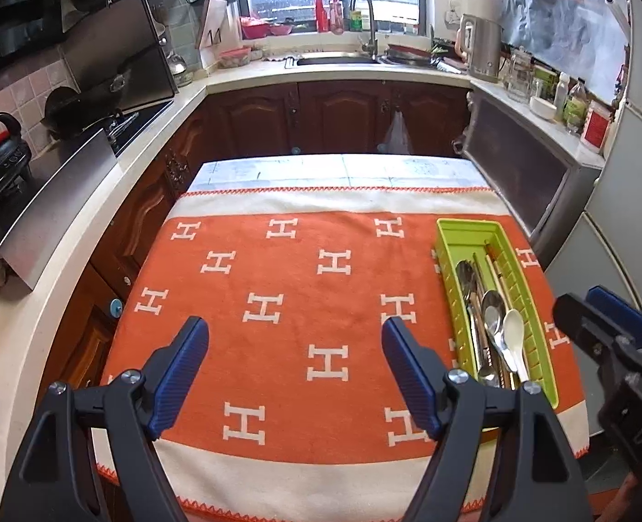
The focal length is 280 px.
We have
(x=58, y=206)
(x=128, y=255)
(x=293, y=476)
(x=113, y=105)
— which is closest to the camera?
(x=293, y=476)

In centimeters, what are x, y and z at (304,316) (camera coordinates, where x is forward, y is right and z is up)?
(35.1, -2.0, -7.0)

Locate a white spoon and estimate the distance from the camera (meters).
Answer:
(514, 327), 0.297 meters

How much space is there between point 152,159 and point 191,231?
0.250 m

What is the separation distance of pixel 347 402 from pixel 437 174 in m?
0.500

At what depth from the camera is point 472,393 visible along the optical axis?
0.069 metres

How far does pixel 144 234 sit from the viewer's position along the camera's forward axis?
0.541m

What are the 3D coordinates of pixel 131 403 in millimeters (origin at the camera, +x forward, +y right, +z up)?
(59, -52, -42)

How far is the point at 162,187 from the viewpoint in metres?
0.619

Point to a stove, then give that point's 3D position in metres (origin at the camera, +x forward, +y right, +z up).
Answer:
[130,114], at (0.669, -0.614, 0.471)

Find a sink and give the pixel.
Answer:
[336, 61]

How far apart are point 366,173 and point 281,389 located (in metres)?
0.445

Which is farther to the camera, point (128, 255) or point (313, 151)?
point (313, 151)

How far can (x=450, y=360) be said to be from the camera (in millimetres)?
302

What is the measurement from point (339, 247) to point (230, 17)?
1362mm

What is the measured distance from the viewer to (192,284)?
38.0 cm

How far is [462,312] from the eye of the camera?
30.0 cm

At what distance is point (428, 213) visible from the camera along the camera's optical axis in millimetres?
470

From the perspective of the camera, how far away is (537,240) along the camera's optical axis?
0.698 meters

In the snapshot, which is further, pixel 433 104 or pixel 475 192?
pixel 433 104

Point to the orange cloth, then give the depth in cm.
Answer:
(295, 274), 39.3 cm

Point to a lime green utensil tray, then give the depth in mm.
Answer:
(464, 229), 401 mm
